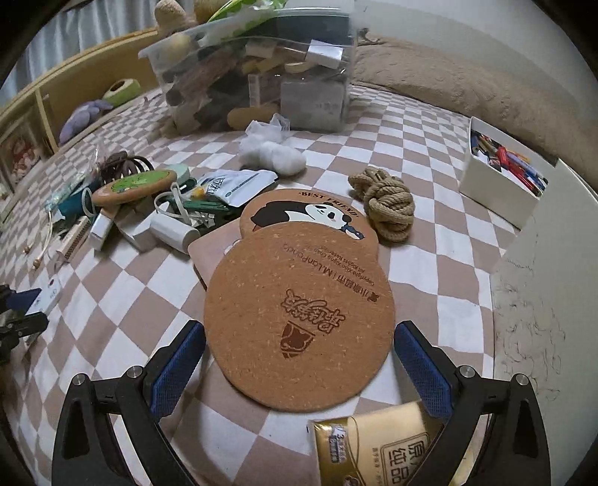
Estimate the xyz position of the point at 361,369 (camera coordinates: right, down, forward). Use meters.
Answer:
(0.028, 0.052, 0.096)

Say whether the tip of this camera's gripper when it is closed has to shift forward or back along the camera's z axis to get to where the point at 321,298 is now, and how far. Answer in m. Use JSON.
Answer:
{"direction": "back", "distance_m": 0.026}

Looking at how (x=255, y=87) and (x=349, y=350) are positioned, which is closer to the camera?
(x=349, y=350)

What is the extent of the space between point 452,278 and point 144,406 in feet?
0.62

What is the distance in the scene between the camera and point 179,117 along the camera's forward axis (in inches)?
13.13

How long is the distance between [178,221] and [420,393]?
0.600 feet

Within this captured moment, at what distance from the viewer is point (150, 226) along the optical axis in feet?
0.51

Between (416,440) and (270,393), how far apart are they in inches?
2.65

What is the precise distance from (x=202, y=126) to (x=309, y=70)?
8.62 inches

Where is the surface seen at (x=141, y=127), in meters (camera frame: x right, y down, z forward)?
(-0.386, -0.313, 0.389)

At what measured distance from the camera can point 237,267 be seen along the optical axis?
4.15 inches

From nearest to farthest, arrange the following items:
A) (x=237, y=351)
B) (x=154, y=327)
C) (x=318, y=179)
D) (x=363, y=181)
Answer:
1. (x=237, y=351)
2. (x=154, y=327)
3. (x=363, y=181)
4. (x=318, y=179)

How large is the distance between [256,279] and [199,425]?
8.5 centimetres

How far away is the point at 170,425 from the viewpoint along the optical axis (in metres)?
0.08

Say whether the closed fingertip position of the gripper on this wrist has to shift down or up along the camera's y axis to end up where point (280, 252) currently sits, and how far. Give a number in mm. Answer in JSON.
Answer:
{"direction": "up", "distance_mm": 39}

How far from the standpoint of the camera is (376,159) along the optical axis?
24.9cm

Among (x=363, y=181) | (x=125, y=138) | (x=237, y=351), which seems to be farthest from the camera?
(x=125, y=138)

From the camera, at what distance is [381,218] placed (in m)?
0.15

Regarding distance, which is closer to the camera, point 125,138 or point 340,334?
point 340,334

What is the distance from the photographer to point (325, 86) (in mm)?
263

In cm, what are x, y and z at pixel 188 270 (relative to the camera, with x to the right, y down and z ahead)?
(-8.0, 0.9, 15.0)

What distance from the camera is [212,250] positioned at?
0.14 metres

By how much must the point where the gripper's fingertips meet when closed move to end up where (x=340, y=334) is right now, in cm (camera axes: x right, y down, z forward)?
(1.6, -0.2, -3.1)

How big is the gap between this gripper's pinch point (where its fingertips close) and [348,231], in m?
0.07

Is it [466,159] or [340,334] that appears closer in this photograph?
[340,334]

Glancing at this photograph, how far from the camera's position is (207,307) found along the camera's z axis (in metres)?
0.10

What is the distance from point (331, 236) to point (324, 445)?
9.6cm
